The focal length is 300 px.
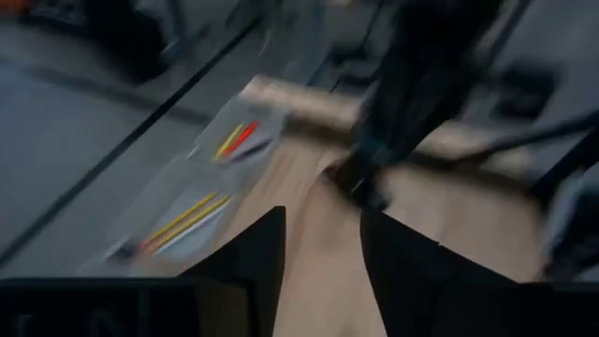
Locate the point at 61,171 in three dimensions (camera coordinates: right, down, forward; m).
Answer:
(-1.341, 0.003, 1.674)

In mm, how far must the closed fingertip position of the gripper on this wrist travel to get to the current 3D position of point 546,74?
212

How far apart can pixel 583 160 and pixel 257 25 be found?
291.3 cm

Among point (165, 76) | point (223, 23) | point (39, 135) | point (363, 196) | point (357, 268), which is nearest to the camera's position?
point (357, 268)

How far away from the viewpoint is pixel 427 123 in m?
0.257

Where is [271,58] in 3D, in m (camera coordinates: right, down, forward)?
(-0.250, -0.953, 2.559)

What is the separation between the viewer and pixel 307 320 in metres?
0.482

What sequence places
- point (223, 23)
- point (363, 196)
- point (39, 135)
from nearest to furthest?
point (363, 196) → point (39, 135) → point (223, 23)

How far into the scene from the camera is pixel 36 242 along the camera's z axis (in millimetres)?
1403

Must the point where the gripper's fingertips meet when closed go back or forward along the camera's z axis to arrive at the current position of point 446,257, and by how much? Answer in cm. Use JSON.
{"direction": "back", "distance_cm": 4.2}

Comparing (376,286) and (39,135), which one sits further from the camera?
(39,135)

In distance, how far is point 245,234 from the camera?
81mm

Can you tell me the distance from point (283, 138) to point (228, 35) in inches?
95.02

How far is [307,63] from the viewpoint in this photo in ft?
8.359

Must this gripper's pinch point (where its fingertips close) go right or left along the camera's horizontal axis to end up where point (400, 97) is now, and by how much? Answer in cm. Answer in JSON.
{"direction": "right", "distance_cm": 7.6}

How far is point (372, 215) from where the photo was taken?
0.098 metres

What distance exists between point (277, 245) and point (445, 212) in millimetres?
631

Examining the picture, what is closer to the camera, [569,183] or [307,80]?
[569,183]

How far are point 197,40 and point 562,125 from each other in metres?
2.774

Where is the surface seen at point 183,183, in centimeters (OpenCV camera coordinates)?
(-24.2, 2.6, 62.4)

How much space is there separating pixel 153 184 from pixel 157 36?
78.39 inches

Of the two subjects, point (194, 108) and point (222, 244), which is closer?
point (222, 244)

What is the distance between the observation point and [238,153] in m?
0.703

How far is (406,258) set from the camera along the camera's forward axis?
0.232 ft

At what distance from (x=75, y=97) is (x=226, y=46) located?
1.228 metres

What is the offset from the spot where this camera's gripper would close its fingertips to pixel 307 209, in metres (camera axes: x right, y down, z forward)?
(0.002, 0.058, 0.511)

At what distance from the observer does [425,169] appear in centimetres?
70.6
